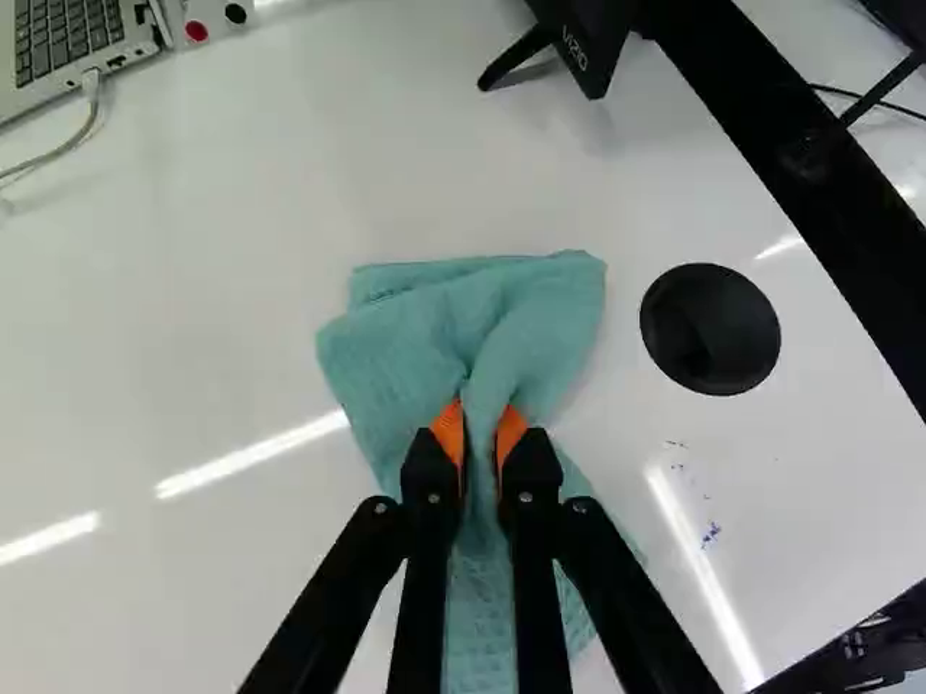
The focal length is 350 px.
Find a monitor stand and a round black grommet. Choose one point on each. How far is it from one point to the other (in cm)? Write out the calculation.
Monitor stand: pixel (566, 51), depth ≈ 21.5 cm
Round black grommet: pixel (711, 328), depth ≈ 22.0 cm
Difference across the image ≈ 19.8 cm
Depth difference = 22.0 − 21.5 = 0.5 cm
Distance = √(difference across the image² + depth difference²) = √(19.8² + 0.5²) = 19.8 cm
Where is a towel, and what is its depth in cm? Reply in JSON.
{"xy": [434, 340], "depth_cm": 19.8}
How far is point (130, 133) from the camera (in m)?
0.260
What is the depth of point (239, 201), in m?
0.244
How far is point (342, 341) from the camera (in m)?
0.202
